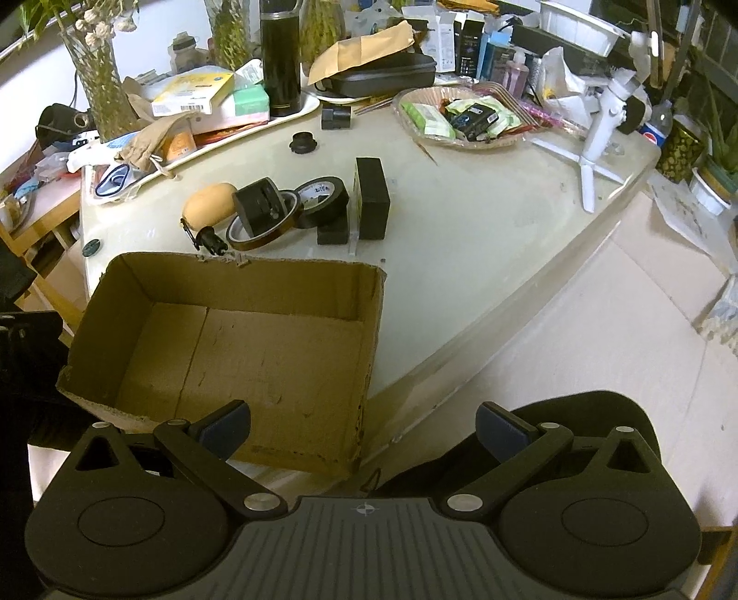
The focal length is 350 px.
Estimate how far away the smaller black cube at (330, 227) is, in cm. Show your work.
Physical size ≈ 3.4 cm
Opposite edges: (316, 228), (349, 226)
Size in the image = √((349 − 316)² + (228 − 226)²) = 33 px
Distance from the camera = focal length × physical size / size in the image = 350 × 3.4 / 33 = 36.1 cm
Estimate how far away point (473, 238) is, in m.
0.376
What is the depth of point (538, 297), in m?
0.364
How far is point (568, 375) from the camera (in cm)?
80.9
